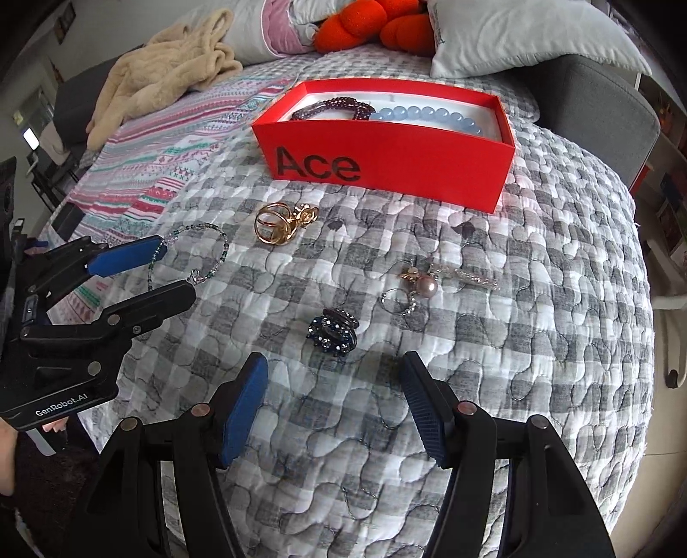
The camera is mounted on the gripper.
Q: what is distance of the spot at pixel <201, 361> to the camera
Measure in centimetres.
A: ~14 cm
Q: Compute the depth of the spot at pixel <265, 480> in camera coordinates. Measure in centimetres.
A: ~10 cm
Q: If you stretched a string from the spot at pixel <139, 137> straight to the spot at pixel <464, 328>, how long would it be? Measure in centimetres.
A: ~100 cm
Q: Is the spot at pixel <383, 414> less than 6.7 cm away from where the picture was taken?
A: No
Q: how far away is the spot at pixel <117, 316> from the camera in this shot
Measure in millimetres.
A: ~91 mm
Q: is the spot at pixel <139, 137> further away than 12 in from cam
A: Yes
